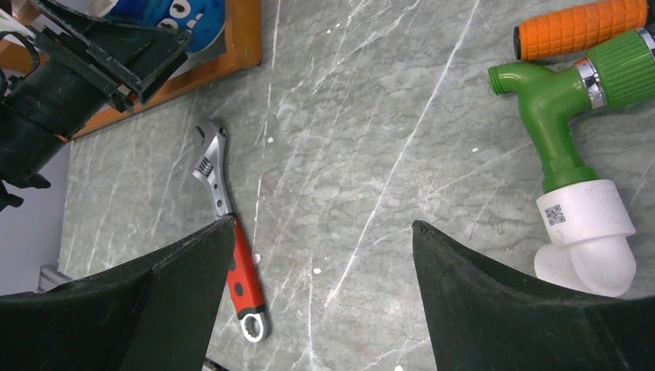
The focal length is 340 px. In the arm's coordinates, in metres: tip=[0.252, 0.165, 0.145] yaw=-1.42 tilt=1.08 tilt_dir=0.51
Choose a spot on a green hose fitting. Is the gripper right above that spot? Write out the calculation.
Green hose fitting: at (608, 81)
Going straight down, the gripper lands at: (423, 222)
Offset right in the picture ≈ 0.115 m
Offset up in the picture ≈ 0.076 m
Picture right, in the arm's axes = (cos(yaw), sin(yaw)) = (cos(-1.42), sin(-1.42)) = (0.150, -0.989)
Picture up, in the arm's axes = (-sin(yaw), cos(yaw)) = (0.989, 0.150)
Move = offset right × picture right + offset up × picture up = 0.115 × (0.150, -0.989) + 0.076 × (0.989, 0.150) = (0.092, -0.102) m
New position = tip + move = (0.252, 0.165) + (0.092, -0.102) = (0.344, 0.063) m
Length of the move = √(0.092² + (-0.102)²) = 0.137 m
Lined up (within 0.02 m)? 0.137 ≥ 0.02, so no
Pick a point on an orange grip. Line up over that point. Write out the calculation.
Orange grip: at (565, 31)
Going straight down, the gripper lands at: (423, 222)
Offset right in the picture ≈ 0.098 m
Offset up in the picture ≈ 0.114 m
Picture right, in the arm's axes = (cos(yaw), sin(yaw)) = (cos(-1.42), sin(-1.42)) = (0.150, -0.989)
Picture up, in the arm's axes = (-sin(yaw), cos(yaw)) = (0.989, 0.150)
Move = offset right × picture right + offset up × picture up = 0.098 × (0.150, -0.989) + 0.114 × (0.989, 0.150) = (0.127, -0.080) m
New position = tip + move = (0.252, 0.165) + (0.127, -0.080) = (0.379, 0.085) m
Length of the move = √(0.127² + (-0.080)²) = 0.150 m
Lined up to begin with (within 0.02 m)? 0.150 ≥ 0.02, so no
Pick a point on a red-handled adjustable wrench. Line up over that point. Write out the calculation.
Red-handled adjustable wrench: at (208, 170)
Going straight down, the gripper lands at: (423, 222)
Offset right in the picture ≈ -0.247 m
Offset up in the picture ≈ 0.059 m
Picture right, in the arm's axes = (cos(yaw), sin(yaw)) = (cos(-1.42), sin(-1.42)) = (0.150, -0.989)
Picture up, in the arm's axes = (-sin(yaw), cos(yaw)) = (0.989, 0.150)
Move = offset right × picture right + offset up × picture up = -0.247 × (0.150, -0.989) + 0.059 × (0.989, 0.150) = (0.021, 0.253) m
New position = tip + move = (0.252, 0.165) + (0.021, 0.253) = (0.273, 0.418) m
Length of the move = √(0.021² + 0.253²) = 0.254 m
Lined up to begin with (within 0.02 m)? 0.254 ≥ 0.02, so no
